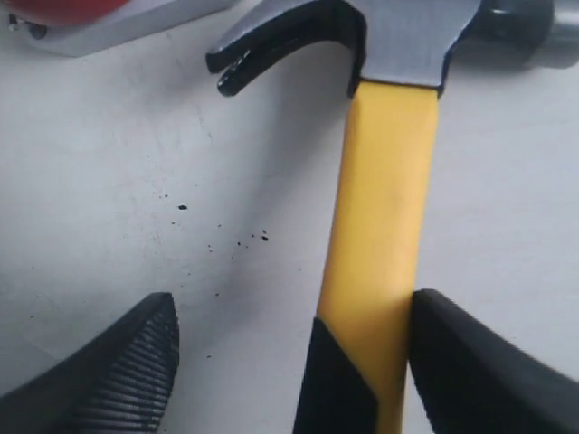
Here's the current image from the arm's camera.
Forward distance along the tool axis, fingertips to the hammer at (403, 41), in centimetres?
1.6 centimetres.
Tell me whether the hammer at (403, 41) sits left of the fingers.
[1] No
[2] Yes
1
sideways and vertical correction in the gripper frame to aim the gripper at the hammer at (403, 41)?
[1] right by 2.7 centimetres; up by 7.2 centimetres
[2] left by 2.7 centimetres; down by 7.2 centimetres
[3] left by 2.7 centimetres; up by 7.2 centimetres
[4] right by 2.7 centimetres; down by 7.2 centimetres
1
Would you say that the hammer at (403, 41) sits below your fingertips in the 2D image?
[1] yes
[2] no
2
